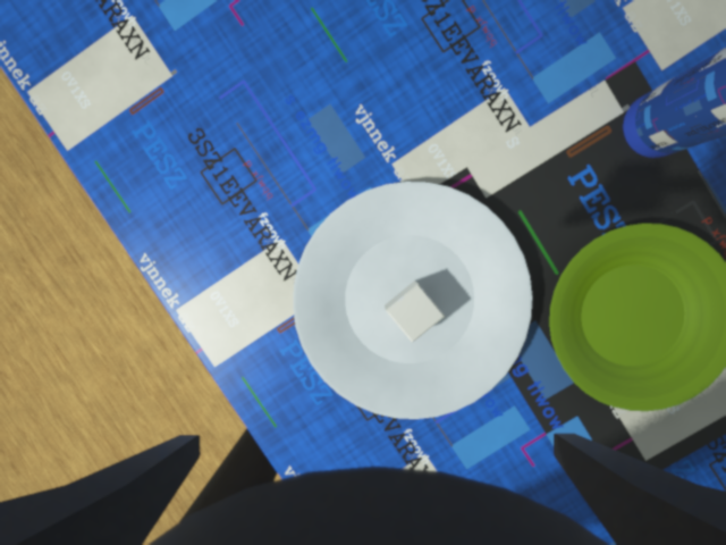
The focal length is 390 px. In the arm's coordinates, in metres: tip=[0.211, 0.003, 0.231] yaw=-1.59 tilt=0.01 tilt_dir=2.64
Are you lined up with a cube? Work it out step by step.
Cube: at (413, 311)
Going straight down, the gripper lands at: (373, 317)
Gap right in the image ≈ 0.032 m
Gap up in the image ≈ 0.010 m
Image right, in the arm's axes = (cos(yaw), sin(yaw)) = (cos(-1.59), sin(-1.59)) = (-0.019, -1.000)
Image up, in the arm's axes = (-sin(yaw), cos(yaw)) = (1.000, -0.019)
Move = gap right × image right + gap up × image up = 0.032 × (-0.019, -1.000) + 0.010 × (1.000, -0.019) = (0.009, -0.032) m
Goal = tip + move = (0.211, 0.003) + (0.009, -0.032) = (0.220, -0.029) m
Length of the move = √(0.009² + (-0.032)²) = 0.033 m
Lined up (within 0.02 m)? 0.033 ≥ 0.02, so no
